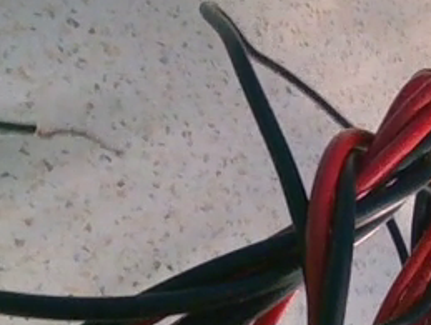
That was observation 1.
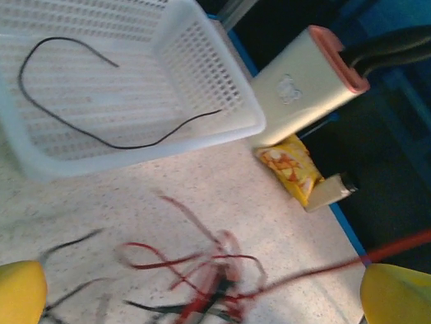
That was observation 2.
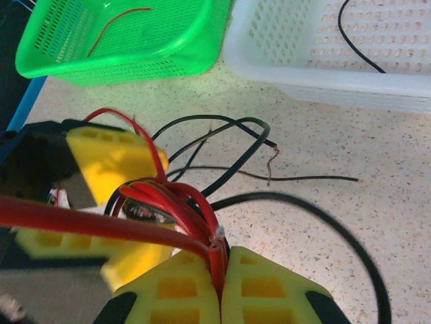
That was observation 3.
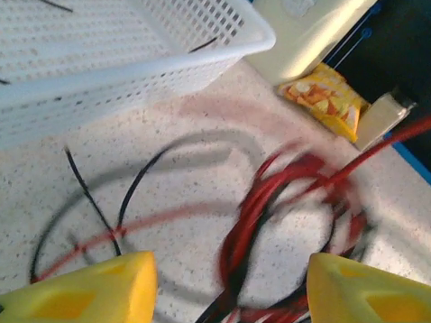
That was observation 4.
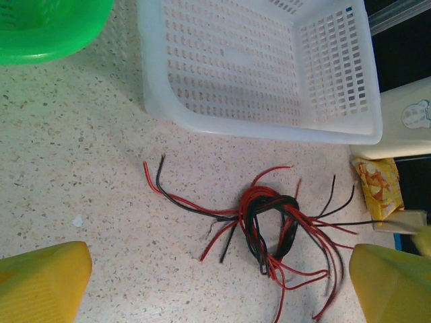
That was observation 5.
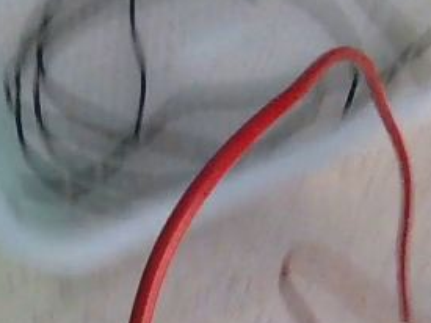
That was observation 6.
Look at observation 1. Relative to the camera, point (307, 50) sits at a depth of 33.1cm.
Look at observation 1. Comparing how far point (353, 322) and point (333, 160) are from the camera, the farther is point (353, 322).
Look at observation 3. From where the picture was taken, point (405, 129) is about 24.7cm away.
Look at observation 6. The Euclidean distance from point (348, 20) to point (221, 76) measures 9.7cm.
